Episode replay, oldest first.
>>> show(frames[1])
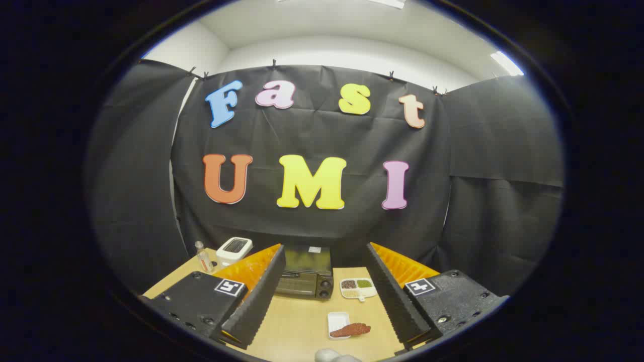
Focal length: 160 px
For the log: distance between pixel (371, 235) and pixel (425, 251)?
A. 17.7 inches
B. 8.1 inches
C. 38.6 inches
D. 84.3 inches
A
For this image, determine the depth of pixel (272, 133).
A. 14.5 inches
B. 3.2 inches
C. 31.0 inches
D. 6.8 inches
C
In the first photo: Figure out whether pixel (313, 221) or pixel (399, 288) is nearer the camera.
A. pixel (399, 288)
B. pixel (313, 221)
A
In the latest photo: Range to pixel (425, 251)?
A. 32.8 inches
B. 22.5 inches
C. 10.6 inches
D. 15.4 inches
A
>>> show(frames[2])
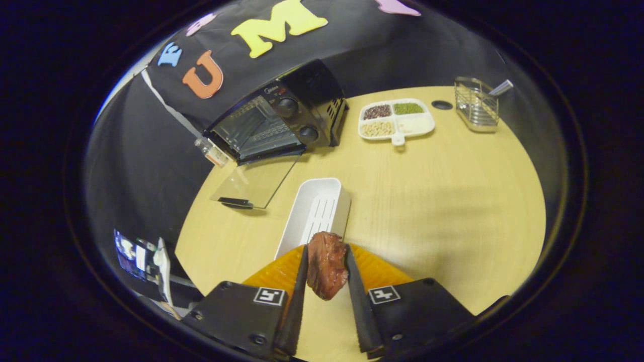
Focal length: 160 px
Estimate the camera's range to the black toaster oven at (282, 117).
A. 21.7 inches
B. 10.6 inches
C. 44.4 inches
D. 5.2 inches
B
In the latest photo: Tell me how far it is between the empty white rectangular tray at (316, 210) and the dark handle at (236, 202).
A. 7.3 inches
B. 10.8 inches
A
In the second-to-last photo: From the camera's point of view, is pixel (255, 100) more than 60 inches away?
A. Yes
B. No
B
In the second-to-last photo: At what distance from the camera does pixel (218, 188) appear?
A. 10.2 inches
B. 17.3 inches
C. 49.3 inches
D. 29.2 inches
D
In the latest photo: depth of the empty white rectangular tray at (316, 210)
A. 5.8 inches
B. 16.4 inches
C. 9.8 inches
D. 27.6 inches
C
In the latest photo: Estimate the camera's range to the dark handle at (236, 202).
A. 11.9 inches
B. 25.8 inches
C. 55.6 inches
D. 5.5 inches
A
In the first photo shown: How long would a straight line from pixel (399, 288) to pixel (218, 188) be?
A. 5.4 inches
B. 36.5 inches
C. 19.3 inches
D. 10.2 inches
B
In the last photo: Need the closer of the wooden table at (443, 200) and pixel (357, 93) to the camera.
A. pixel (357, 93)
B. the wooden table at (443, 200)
B
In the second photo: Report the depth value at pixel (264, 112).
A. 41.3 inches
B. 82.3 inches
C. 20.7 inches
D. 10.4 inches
C
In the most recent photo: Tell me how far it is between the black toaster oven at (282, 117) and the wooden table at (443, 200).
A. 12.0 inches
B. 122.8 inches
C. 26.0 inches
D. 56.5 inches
A
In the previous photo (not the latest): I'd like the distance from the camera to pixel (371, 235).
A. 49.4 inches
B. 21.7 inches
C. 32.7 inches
C
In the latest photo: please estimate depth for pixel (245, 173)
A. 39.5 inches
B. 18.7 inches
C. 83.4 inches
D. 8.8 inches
B
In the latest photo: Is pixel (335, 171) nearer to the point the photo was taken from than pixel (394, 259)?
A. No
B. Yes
A
